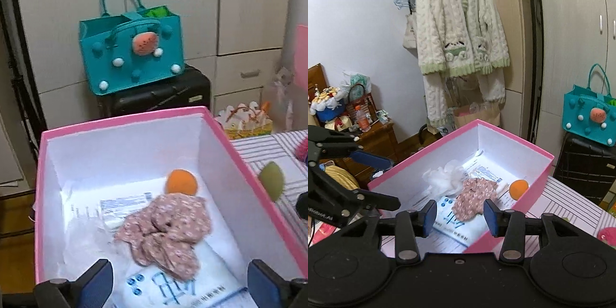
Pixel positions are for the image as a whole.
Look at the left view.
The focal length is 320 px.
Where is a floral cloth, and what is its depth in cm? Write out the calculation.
Location: (165, 233)
Opposite edges: (152, 263), (178, 193)
Apparent span = sqrt((178 - 152)**2 + (263 - 193)**2) = 75 px
Actual span ~ 7.4 cm
Depth = focal length * actual span / apparent span = 320 * 7.4 / 75 = 31.6 cm
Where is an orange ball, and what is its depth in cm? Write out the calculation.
Location: (182, 182)
Opposite edges: (166, 180), (197, 183)
Apparent span = sqrt((197 - 166)**2 + (183 - 180)**2) = 31 px
Actual span ~ 3.9 cm
Depth = focal length * actual span / apparent span = 320 * 3.9 / 31 = 40.3 cm
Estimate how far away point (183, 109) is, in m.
0.374
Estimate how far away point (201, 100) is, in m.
0.991
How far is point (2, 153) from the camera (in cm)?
113.3
